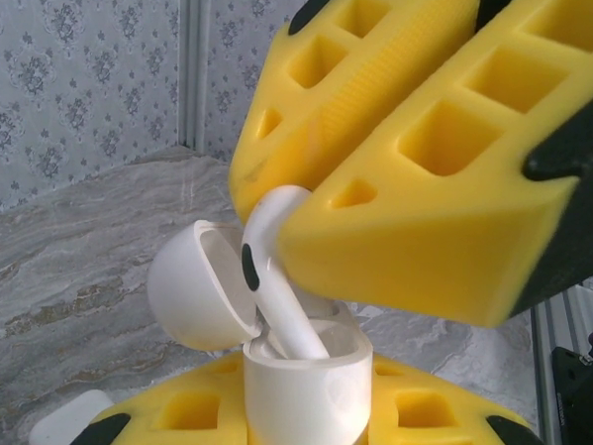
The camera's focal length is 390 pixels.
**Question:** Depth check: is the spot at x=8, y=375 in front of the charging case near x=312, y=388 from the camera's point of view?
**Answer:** nope

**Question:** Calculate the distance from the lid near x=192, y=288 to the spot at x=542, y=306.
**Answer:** 64.1 centimetres

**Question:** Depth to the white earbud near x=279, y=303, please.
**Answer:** 6.2 centimetres

